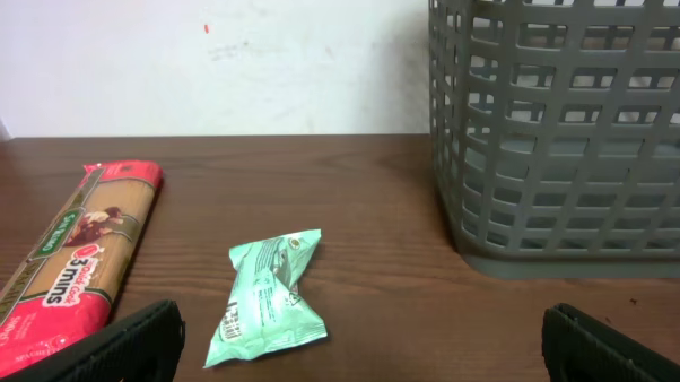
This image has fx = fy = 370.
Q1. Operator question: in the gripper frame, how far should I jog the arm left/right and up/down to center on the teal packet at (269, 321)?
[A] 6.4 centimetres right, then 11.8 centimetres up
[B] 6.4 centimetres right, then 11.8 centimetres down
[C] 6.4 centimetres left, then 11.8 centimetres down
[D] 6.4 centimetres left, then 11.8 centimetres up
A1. C

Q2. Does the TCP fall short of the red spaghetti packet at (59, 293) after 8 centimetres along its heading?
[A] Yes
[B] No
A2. A

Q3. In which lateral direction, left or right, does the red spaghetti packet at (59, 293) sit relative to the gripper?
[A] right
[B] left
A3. B

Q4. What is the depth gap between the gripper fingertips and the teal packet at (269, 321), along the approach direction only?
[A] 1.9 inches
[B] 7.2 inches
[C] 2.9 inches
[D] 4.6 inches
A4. D

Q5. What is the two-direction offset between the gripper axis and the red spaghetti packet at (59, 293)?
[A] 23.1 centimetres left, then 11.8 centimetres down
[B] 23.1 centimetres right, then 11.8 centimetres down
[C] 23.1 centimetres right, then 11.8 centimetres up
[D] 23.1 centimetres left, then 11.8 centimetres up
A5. A

